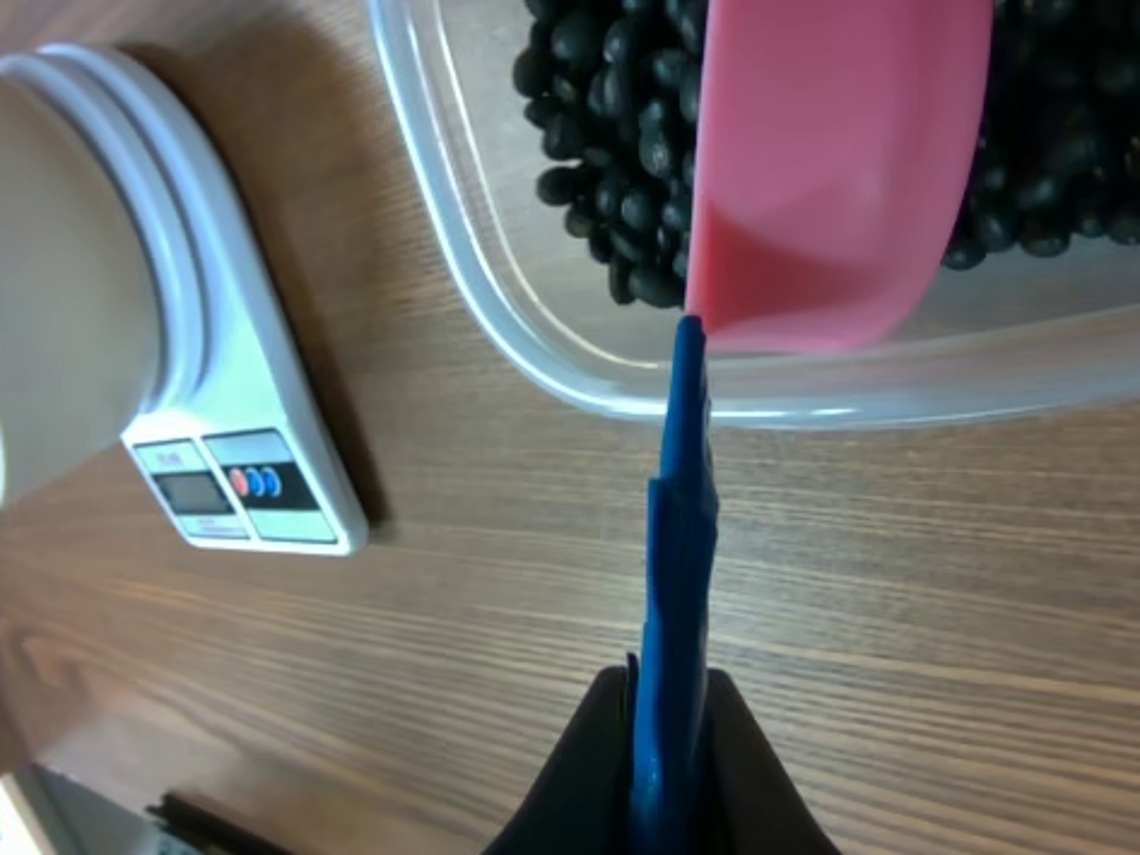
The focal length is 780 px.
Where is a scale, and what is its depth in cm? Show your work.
Location: (225, 437)
Edges: (72, 46), (272, 550)
Size in the image = √((272 - 72)² + (550 - 46)²) = 542 px
Real size ≈ 21.3 cm
Depth = focal length × real size / size in the image = 780 × 21.3 / 542 = 30.7 cm
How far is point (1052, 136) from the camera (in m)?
0.13
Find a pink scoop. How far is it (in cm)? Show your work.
Location: (847, 68)
Edges: (699, 158), (964, 177)
Size in the image = √((964 - 699)² + (177 - 158)²) = 266 px
Real size ≈ 4.0 cm
Depth = focal length × real size / size in the image = 780 × 4.0 / 266 = 11.7 cm
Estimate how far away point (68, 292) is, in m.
0.24
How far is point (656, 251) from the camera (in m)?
0.16
